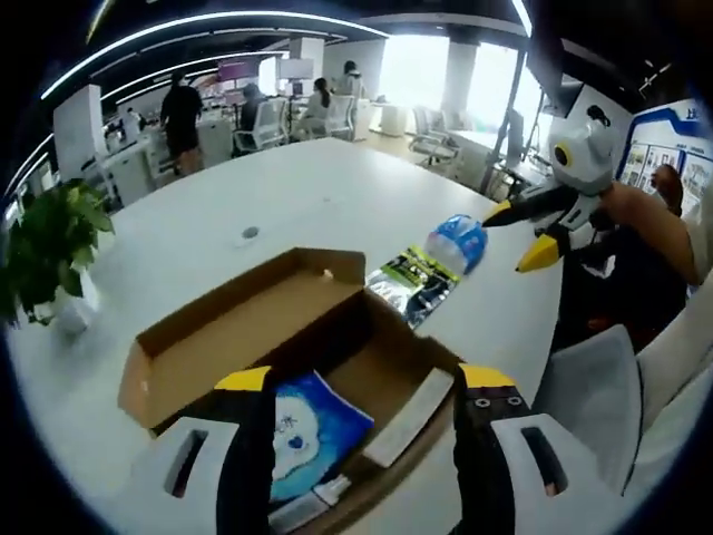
How far away from the viewer does the point at [237, 336] sit (m)?
Roughly 0.235 m.

I need to know which of the point at [223, 194] and the point at [457, 343] is farther from the camera.
The point at [223, 194], by depth.

i need the depth for the point at [388, 430]
I need it in m.
It's about 0.172 m away.

Checking: how far is the point at [331, 97] from my camera right now (m)?
Roughly 2.361 m.

dist the point at [388, 430] to the point at [237, 130] (m)?
2.889 m

